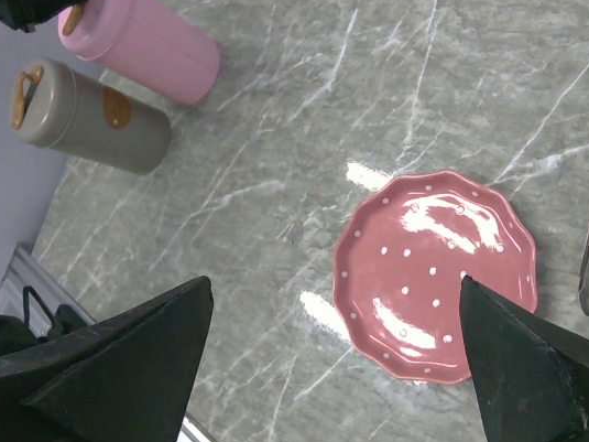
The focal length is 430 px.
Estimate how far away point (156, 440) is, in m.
0.109
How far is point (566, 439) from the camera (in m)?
0.076
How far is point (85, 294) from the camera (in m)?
0.678
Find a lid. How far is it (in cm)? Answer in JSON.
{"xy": [50, 98], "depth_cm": 49.8}
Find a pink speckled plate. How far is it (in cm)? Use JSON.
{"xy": [434, 228], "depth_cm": 41.7}
